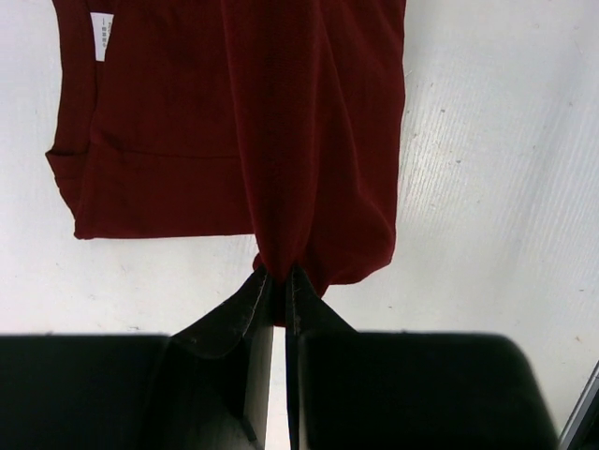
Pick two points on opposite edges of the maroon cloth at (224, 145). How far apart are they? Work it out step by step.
Physical size ≈ 25.8 cm
Endpoints: (54, 144), (398, 147)
Size in pixels = √((398 - 54)² + (147 - 144)²) = 344 px
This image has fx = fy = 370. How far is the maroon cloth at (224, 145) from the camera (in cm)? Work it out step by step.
Distance from the camera = focal length × physical size / size in pixels = 370 × 25.8 / 344 = 27.8 cm
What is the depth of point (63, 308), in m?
0.33
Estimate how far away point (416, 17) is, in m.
0.24
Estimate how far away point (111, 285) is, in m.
0.32
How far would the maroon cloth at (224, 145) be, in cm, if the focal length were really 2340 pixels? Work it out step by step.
Distance from the camera = focal length × physical size / size in pixels = 2340 × 25.8 / 344 = 175.5 cm
